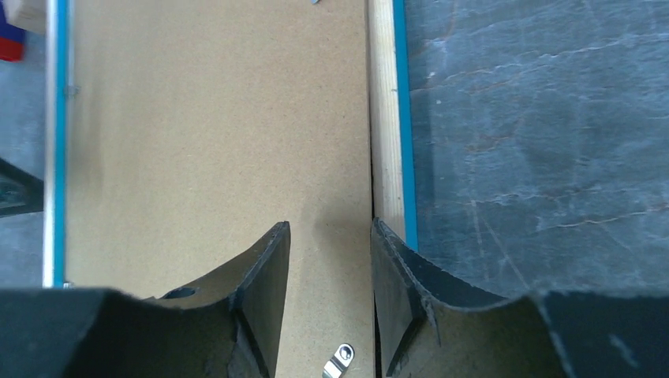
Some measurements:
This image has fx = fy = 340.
Input: what is distance between the spot at (87, 133) and the spot at (357, 185)
A) 271 millimetres
B) 494 millimetres
Output: A)
Input: what is distance between the spot at (211, 181) and the spot at (465, 121)
A) 157 millimetres
B) 343 millimetres
Output: A)
Input: what is distance between the spot at (167, 98) and the spot at (450, 136)
A) 41 millimetres
B) 200 millimetres
C) 70 millimetres
D) 118 millimetres
Output: B)
Input: For this image, determine the depth of the spot at (211, 181).
A) 430 millimetres
B) 222 millimetres
C) 834 millimetres
Output: B)
Input: From where this photo was taken, how far away is the spot at (409, 39)?
A) 309 millimetres
B) 551 millimetres
C) 174 millimetres
Output: C)
Input: Give me the difference in range between the spot at (87, 133) and the spot at (357, 185), the first being farther.
A) 64 millimetres
B) 132 millimetres
C) 270 millimetres
D) 32 millimetres
Output: B)
Input: In this image, which is closer: the spot at (450, 136) or the spot at (167, 98)?
A) the spot at (167, 98)
B) the spot at (450, 136)
Output: B)
